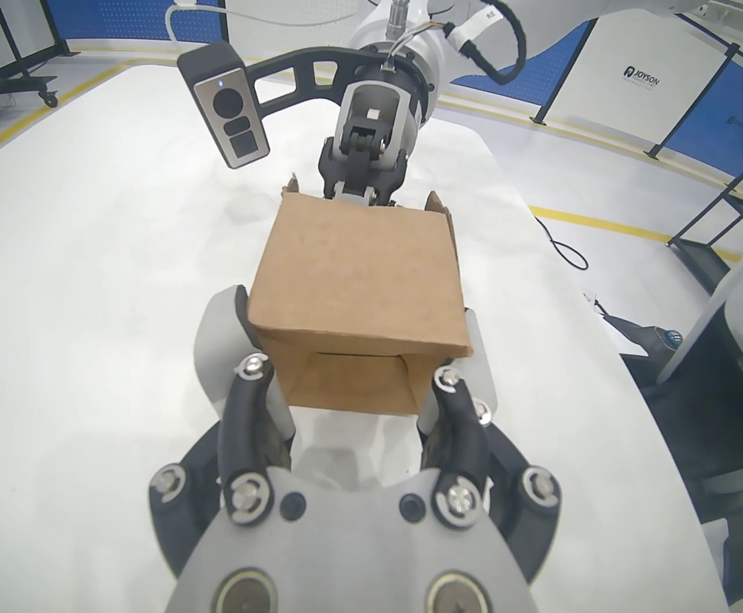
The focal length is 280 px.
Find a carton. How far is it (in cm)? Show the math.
Location: (354, 280)
Endpoints: (248, 301), (464, 305)
Span in the image = sqrt((464 - 248)**2 + (305 - 301)**2) = 216 px
Physical span ~ 7.6 cm
Distance = focal length * physical span / span in the image = 280 * 7.6 / 216 = 9.9 cm
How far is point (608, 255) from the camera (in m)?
1.445
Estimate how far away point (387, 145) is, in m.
0.146
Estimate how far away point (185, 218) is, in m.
0.223
